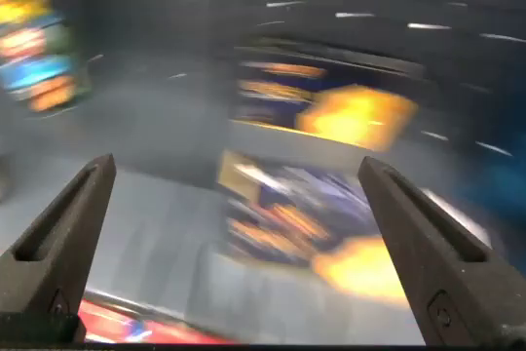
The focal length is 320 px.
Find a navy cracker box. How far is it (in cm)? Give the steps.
Position in the image: (325, 92)
Edge pixels: (236, 74), (414, 110)
Span in the image = √((414 - 236)² + (110 - 74)²) = 182 px
Actual span ≈ 24.3 cm
Depth = focal length × actual span / span in the image = 320 × 24.3 / 182 = 42.7 cm
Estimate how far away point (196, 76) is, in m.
0.449
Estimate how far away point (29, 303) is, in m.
0.063
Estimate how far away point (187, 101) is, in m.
0.446
